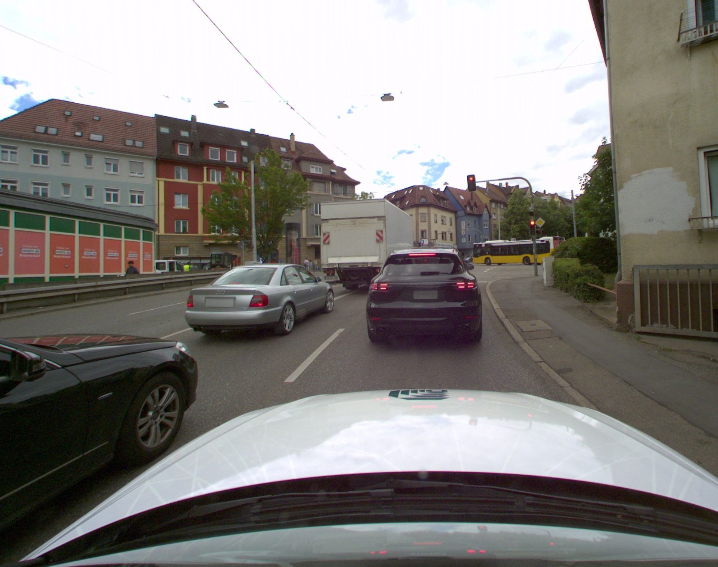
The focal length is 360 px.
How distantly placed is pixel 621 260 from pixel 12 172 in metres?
53.2

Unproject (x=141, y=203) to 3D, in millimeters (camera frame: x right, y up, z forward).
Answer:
(-27640, 10522, 50975)

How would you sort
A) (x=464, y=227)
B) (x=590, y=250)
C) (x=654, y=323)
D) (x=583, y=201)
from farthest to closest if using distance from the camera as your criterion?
(x=464, y=227) > (x=583, y=201) > (x=590, y=250) > (x=654, y=323)

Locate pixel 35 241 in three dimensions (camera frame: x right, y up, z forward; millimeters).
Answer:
(-11283, 1575, 14658)

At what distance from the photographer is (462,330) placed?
224 inches

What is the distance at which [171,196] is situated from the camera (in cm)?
4710

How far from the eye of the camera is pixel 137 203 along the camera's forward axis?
50802 millimetres

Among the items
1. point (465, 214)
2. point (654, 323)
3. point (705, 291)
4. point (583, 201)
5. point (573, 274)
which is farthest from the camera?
point (465, 214)

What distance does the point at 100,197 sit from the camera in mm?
44001

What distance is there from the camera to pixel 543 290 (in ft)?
35.8

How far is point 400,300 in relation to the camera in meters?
5.70

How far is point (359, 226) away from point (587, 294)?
8.12 metres

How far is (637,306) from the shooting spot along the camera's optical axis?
5431 millimetres

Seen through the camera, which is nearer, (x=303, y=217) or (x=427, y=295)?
(x=427, y=295)

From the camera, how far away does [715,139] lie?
4.66 metres

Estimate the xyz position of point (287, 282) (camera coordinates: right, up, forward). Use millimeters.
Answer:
(-1383, 40, 7666)

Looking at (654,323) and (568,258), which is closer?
(654,323)

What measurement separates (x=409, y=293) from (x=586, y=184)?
44.3 feet

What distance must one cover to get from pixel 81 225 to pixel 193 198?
34.0 meters

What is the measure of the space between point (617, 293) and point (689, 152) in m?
2.52

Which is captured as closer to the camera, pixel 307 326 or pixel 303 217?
pixel 307 326

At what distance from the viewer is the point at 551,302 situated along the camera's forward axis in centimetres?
869

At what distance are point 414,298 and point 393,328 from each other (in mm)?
560
